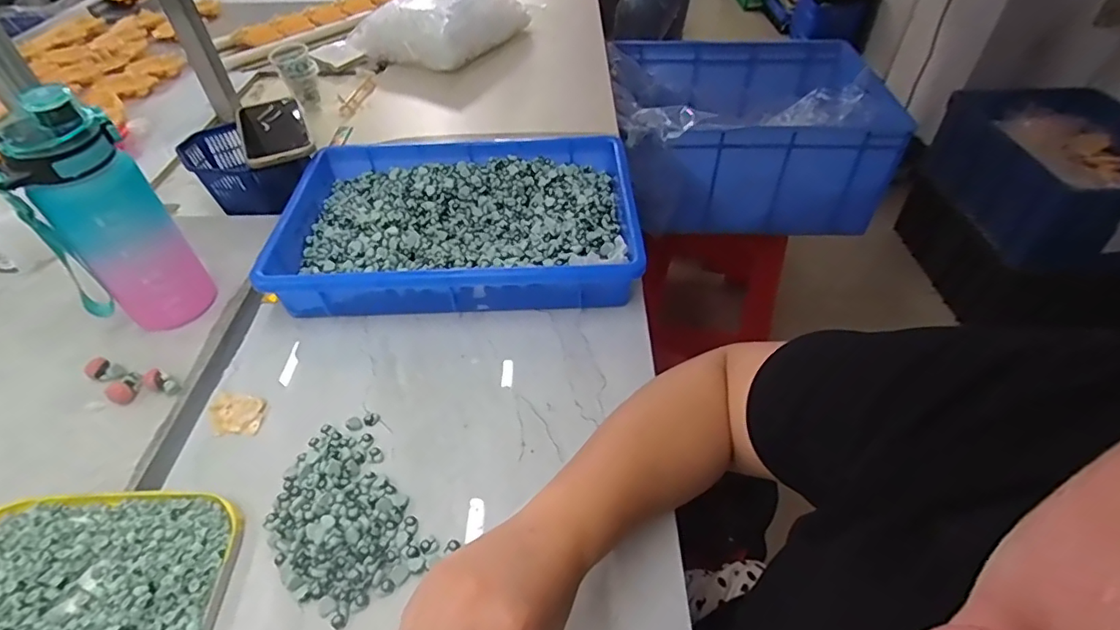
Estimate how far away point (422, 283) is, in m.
0.579
